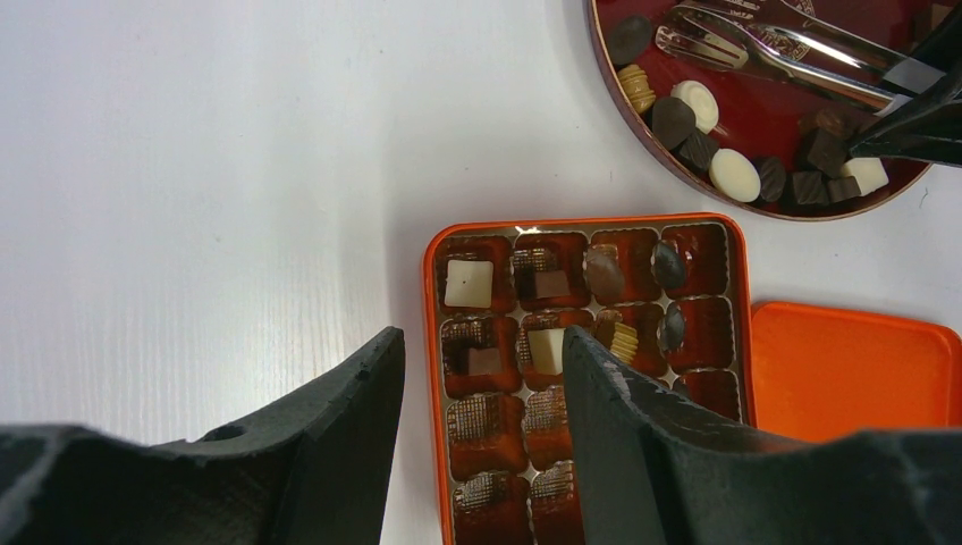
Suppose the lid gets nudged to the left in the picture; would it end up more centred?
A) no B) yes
B)
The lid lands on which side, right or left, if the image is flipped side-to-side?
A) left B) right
A)
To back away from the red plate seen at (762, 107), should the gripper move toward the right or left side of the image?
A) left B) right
A)
